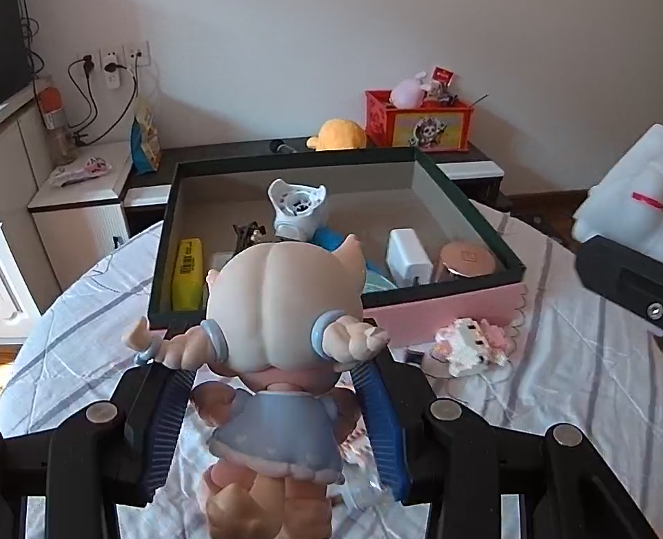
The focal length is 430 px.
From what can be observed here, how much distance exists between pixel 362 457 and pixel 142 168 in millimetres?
1188

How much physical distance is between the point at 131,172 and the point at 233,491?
1285mm

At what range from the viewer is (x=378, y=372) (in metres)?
0.100

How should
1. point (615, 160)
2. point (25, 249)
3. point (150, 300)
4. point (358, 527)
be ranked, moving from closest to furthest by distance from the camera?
1. point (358, 527)
2. point (150, 300)
3. point (25, 249)
4. point (615, 160)

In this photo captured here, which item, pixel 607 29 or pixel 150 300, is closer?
pixel 150 300

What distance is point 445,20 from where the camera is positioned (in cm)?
128.4

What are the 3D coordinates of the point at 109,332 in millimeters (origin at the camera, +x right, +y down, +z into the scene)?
(-173, 54, 302)

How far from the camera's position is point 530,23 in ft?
4.415

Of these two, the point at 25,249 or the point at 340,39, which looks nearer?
the point at 25,249

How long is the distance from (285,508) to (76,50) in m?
1.459

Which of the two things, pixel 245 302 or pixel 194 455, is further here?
pixel 194 455

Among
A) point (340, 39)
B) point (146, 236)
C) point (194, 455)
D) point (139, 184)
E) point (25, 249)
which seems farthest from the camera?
point (340, 39)

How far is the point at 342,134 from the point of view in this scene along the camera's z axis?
1176 mm

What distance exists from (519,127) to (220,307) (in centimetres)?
183.7

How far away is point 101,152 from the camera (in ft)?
3.863

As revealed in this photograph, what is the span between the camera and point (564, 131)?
1688mm

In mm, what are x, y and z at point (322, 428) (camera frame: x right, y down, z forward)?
(-1, 36, 91)

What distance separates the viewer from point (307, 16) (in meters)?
1.183

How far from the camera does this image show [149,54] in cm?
113.1

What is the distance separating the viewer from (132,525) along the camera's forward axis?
7.46 inches

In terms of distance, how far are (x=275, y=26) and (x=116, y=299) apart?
3.810 ft

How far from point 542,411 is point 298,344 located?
0.811 ft

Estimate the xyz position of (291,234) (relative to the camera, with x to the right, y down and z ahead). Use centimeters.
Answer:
(-3.6, -3.2, 38.1)
